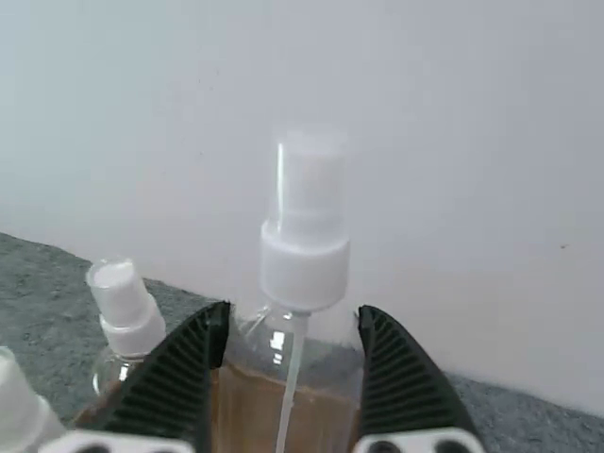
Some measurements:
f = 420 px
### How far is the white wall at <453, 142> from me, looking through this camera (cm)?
The camera is 27.5 cm from the white wall at <453, 142>.

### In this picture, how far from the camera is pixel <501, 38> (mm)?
Estimated at 243 mm.

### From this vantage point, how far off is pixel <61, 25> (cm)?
It's about 32.2 cm away.

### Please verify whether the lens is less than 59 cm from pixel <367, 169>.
Yes.

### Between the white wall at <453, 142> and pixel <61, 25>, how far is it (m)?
~0.300 m

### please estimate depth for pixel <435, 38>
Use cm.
That's 25.3 cm.

